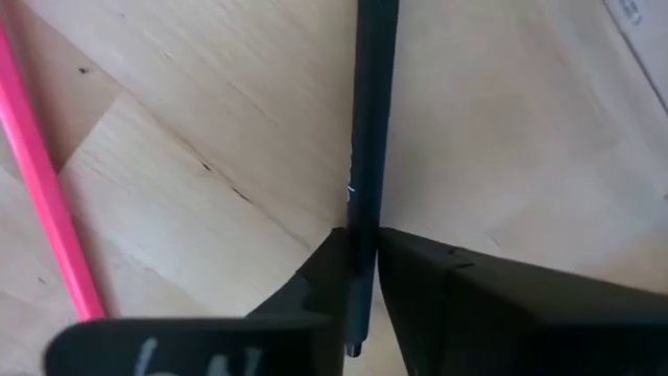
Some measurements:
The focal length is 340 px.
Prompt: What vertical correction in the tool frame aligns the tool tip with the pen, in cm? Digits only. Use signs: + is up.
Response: 3.9

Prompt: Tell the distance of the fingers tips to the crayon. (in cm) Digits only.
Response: 10.0

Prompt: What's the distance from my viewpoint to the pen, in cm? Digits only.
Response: 9.2

